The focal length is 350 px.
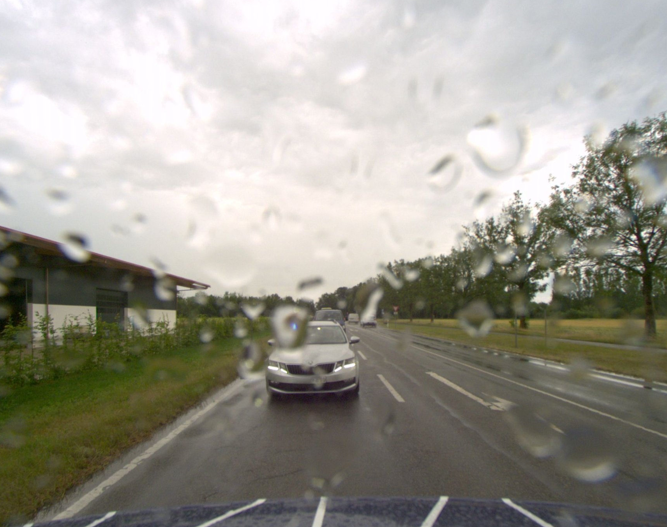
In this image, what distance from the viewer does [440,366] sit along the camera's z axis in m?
10.8

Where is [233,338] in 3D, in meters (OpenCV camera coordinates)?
(-7.68, 5.80, 26.42)

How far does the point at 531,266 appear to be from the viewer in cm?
3358

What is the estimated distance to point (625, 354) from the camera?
14.6 m

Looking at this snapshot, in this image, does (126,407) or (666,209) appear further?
(666,209)

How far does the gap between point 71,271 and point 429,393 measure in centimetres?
3701

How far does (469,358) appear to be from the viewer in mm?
13054

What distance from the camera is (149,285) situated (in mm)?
47308

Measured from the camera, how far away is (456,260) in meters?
45.6

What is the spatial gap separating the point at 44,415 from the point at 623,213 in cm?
2952

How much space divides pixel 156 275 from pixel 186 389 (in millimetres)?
40076

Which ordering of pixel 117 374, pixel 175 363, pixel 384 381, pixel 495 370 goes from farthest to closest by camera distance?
pixel 175 363 > pixel 117 374 > pixel 495 370 > pixel 384 381

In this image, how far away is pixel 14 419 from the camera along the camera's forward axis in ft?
21.7

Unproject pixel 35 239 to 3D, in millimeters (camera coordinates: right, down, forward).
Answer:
(-19189, -1392, 22798)

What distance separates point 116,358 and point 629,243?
25.3 meters

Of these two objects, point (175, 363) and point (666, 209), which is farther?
point (666, 209)

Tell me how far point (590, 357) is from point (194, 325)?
19367mm

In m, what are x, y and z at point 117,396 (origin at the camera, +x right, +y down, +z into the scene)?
(-5.18, 3.19, 7.95)

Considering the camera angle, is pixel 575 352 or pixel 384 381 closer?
pixel 384 381

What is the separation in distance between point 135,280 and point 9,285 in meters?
23.0

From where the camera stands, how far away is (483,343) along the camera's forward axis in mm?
20915

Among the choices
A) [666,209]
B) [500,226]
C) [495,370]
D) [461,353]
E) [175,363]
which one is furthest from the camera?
[500,226]

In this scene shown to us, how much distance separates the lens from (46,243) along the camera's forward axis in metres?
23.5
